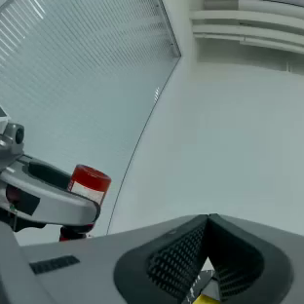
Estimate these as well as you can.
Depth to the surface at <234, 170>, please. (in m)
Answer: Approximately 0.996 meters.
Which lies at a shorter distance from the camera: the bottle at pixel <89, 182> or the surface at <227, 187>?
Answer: That's the bottle at pixel <89, 182>.
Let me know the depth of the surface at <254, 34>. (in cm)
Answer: Around 92.7 centimeters.
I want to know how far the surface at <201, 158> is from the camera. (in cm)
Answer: Roughly 115.0 centimeters.
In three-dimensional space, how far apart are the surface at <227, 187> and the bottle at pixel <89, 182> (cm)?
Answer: My estimate is 104.3 centimeters.
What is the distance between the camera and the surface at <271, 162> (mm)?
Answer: 862 millimeters or so.
